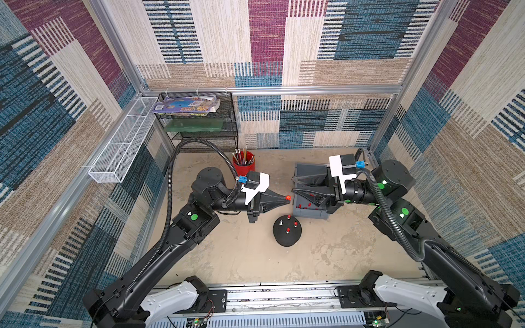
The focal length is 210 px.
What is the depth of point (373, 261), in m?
0.837
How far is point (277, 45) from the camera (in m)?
0.819
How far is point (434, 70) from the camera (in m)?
0.798
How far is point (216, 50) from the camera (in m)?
0.828
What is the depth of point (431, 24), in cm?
77.6
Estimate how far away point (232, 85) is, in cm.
95.4
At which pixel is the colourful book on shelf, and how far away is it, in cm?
(197, 105), 83.6 cm
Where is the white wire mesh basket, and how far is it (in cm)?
(111, 164), 71.3 cm
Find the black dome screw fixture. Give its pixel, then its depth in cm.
(287, 229), 78.4 cm
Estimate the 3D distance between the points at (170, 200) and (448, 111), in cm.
95.4
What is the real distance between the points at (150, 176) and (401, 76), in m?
1.271
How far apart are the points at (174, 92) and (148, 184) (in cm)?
45.7
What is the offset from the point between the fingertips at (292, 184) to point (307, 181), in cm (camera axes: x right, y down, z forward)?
3.9, -0.7, 2.5
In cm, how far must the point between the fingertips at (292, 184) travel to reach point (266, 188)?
6.8
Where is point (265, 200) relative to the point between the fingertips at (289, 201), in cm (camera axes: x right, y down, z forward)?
-6.1, -0.8, -2.9
